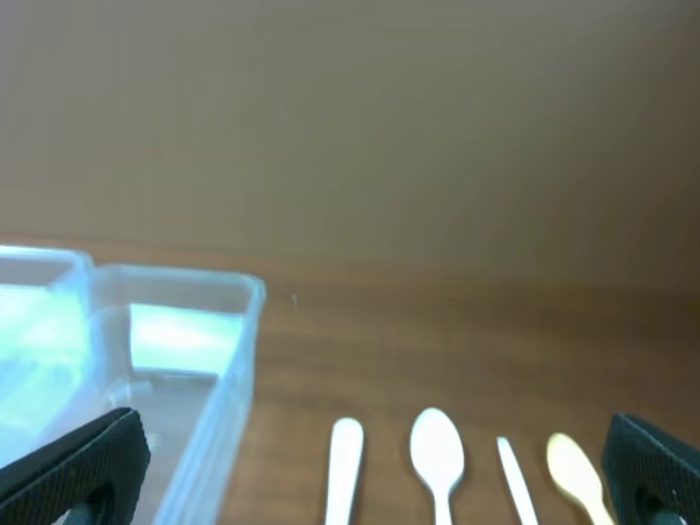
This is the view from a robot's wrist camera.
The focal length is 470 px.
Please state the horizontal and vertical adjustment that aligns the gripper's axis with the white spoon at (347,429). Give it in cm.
2.2 left, 19.2 down
